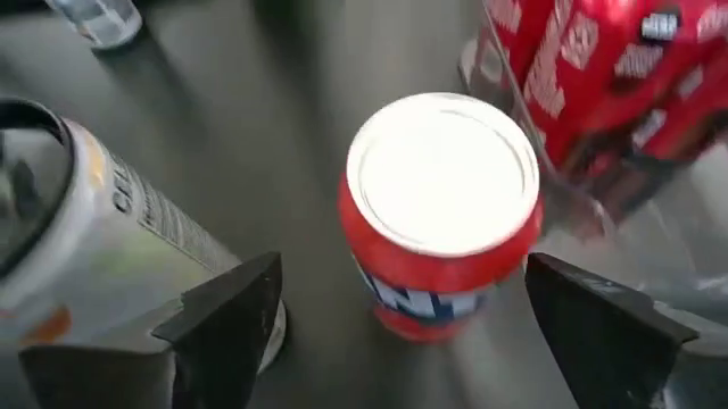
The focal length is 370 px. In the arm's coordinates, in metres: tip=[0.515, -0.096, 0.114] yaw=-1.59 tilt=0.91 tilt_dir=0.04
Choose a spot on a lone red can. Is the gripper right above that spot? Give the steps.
Lone red can: pixel (441, 210)
Spot straight below the gripper: (405, 269)
Offset right in the image ≈ 0.010 m
Offset up in the image ≈ 0.009 m
Image right, in the arm's axes = (cos(yaw), sin(yaw)) = (cos(-1.59), sin(-1.59)) = (-0.019, -1.000)
Image up, in the arm's axes = (-sin(yaw), cos(yaw)) = (1.000, -0.019)
Move = offset right * image right + offset up * image up = 0.010 * (-0.019, -1.000) + 0.009 * (1.000, -0.019) = (0.009, -0.010) m
Target = tip + move = (0.515, -0.096) + (0.009, -0.010) = (0.524, -0.106) m
Length of the move = sqrt(0.009^2 + (-0.010)^2) = 0.013 m
Lined up (within 0.02 m)? 0.013 < 0.02, so yes
